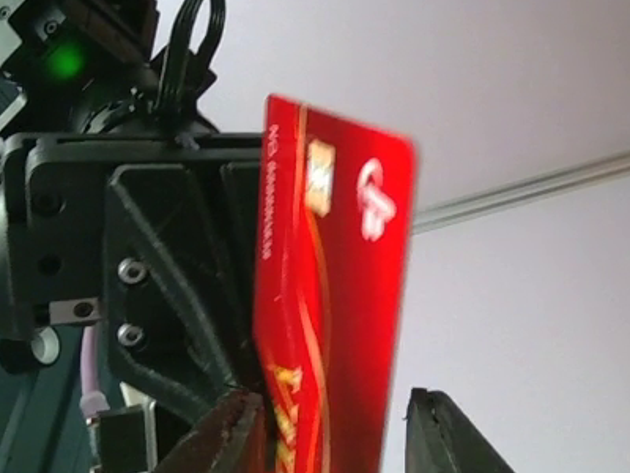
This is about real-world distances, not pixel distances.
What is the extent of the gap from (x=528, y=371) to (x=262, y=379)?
75.5 centimetres

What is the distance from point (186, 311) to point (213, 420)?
2.41 inches

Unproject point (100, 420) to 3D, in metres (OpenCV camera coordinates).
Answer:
(-0.073, 0.062, 0.213)

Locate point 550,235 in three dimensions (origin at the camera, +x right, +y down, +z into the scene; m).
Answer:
(0.365, -0.002, 0.945)

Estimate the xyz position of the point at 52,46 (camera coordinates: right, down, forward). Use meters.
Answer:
(-0.109, -0.079, 0.255)

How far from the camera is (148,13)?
0.31m

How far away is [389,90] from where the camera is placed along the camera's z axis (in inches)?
34.70

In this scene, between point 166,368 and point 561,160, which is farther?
point 561,160

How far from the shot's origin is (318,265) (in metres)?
0.10

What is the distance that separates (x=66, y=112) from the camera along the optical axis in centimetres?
27.4

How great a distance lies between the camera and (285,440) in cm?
11.9

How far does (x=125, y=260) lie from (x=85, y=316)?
3.7 cm

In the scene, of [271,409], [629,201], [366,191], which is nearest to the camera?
[366,191]

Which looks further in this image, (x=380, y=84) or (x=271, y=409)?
(x=380, y=84)

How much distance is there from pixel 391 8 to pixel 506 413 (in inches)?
21.39

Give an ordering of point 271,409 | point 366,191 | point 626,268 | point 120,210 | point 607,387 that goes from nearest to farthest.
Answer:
point 366,191
point 271,409
point 120,210
point 607,387
point 626,268

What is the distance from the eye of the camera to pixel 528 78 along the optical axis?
0.86 meters

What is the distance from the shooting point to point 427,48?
83.3 centimetres

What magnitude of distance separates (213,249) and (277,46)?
28.75 inches

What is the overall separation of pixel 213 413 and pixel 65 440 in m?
3.07

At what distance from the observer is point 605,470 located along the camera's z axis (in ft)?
2.30

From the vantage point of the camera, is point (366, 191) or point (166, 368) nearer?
point (366, 191)

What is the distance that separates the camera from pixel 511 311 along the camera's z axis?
0.88 metres
